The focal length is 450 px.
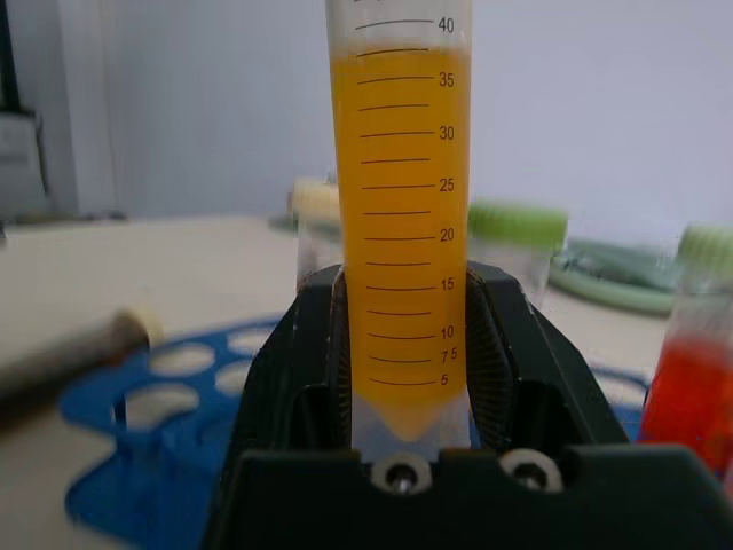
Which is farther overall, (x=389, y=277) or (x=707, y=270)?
(x=707, y=270)

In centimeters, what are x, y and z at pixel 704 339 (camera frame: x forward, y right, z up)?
(14.6, 11.2, -2.2)

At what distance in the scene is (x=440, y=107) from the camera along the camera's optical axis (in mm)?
81

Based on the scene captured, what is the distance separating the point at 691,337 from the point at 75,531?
216mm

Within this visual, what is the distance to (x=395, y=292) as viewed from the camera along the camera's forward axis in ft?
0.287

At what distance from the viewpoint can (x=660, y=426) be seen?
0.157m

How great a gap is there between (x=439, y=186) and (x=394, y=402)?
4.5 centimetres

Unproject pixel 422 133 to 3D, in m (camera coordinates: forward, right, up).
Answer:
(0.081, 0.011, 0.025)

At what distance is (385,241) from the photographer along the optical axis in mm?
85

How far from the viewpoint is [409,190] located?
8.2 cm

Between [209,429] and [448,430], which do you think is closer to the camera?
[448,430]

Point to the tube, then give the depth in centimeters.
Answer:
(399, 218), 8.4 centimeters

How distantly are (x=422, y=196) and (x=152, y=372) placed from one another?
0.134 m

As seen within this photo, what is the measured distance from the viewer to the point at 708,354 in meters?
0.146

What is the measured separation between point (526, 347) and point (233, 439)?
0.148 feet

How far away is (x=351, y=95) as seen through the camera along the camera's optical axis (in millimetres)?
83

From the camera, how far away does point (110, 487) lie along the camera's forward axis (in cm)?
16.4

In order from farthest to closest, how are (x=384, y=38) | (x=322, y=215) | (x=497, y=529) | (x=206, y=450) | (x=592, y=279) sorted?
(x=592, y=279), (x=322, y=215), (x=206, y=450), (x=384, y=38), (x=497, y=529)
